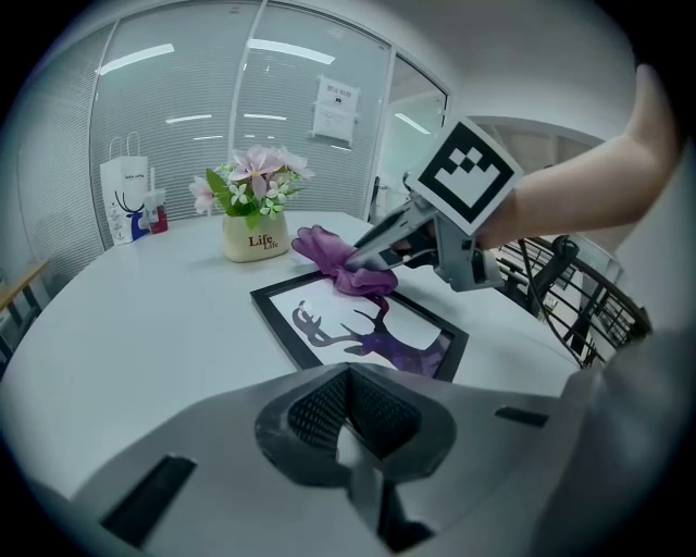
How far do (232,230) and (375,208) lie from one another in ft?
7.852

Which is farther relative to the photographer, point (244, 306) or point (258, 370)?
point (244, 306)

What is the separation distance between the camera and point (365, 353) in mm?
131

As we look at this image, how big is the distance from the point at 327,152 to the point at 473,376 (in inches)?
54.94

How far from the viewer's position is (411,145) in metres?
1.557

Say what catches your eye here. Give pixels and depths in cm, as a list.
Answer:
- cloth (325, 250): 20.3 cm

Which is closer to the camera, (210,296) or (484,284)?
(484,284)

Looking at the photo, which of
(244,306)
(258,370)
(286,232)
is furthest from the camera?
(286,232)

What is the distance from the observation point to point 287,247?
0.307 metres

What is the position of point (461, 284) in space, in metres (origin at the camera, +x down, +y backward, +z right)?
(0.005, -0.160, 0.127)

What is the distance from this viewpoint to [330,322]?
0.157 meters

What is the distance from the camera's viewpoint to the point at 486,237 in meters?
0.116

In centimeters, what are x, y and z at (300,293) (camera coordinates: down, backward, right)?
(1.6, -19.0, -5.5)

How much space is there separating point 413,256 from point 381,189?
232.0 centimetres

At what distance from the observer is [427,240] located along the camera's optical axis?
14.2cm

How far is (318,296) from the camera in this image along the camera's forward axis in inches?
7.48

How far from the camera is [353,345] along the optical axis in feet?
0.449

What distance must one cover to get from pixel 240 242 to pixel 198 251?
0.143 metres
